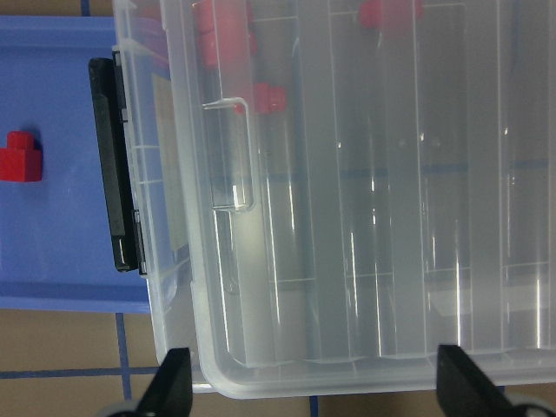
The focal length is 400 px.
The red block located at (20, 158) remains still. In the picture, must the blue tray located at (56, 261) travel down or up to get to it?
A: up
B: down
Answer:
A
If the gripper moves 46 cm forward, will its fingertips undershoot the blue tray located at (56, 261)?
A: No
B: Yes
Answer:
A
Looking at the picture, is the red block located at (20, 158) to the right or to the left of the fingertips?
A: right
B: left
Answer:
B
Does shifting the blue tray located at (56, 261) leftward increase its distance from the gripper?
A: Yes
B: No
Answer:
A
